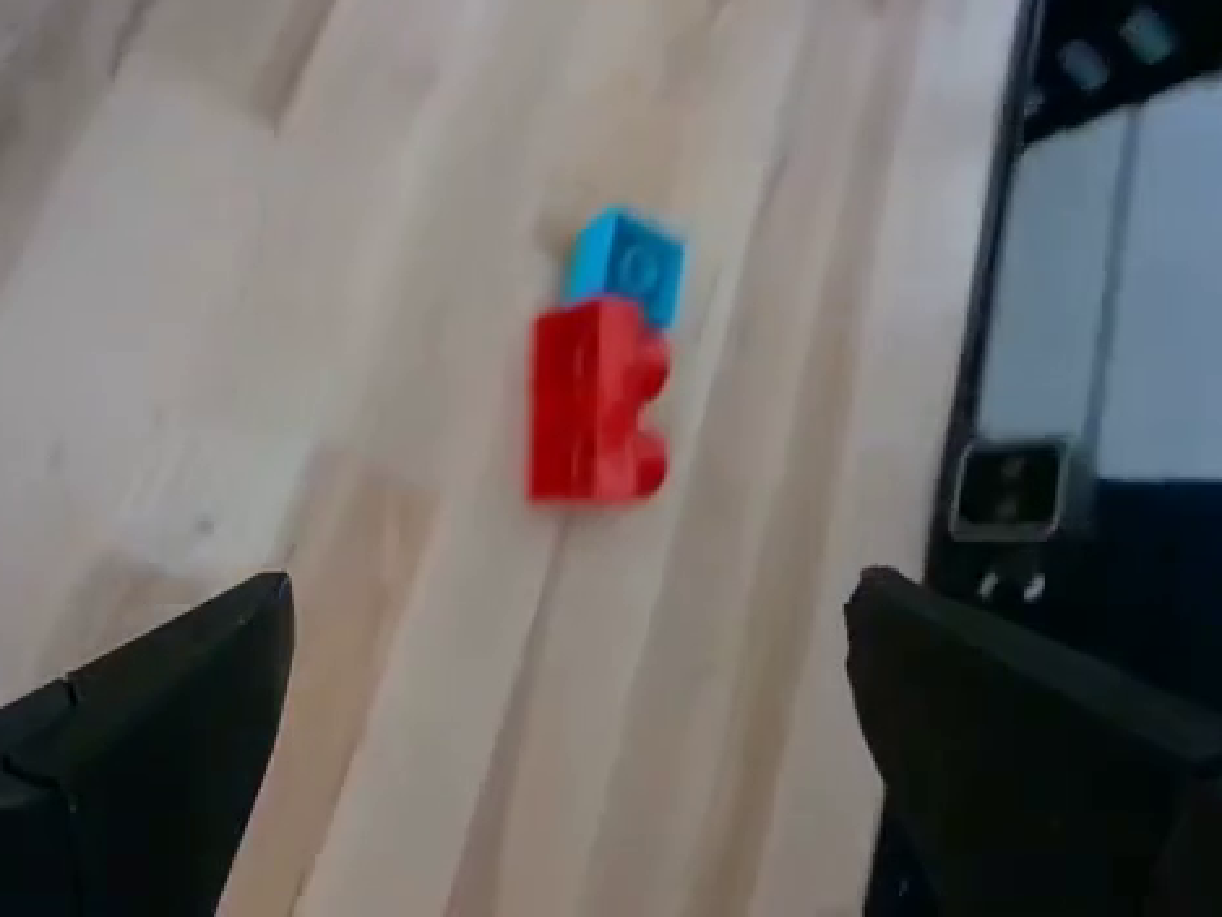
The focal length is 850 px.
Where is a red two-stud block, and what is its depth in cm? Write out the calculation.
Position in the image: (600, 352)
Endpoints: (597, 502), (601, 299)
Apparent size = √((601 - 597)² + (502 - 299)²) = 203 px
Actual size ≈ 6.2 cm
Distance from the camera = focal length · actual size / apparent size = 850 · 6.2 / 203 = 26.0 cm
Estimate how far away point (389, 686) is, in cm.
24.6
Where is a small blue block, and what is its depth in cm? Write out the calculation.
Position in the image: (629, 253)
Endpoints: (573, 251), (681, 280)
Apparent size = √((681 - 573)² + (280 - 251)²) = 112 px
Actual size ≈ 3.8 cm
Distance from the camera = focal length · actual size / apparent size = 850 · 3.8 / 112 = 28.8 cm
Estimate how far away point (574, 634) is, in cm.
27.8
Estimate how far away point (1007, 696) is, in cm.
7.5
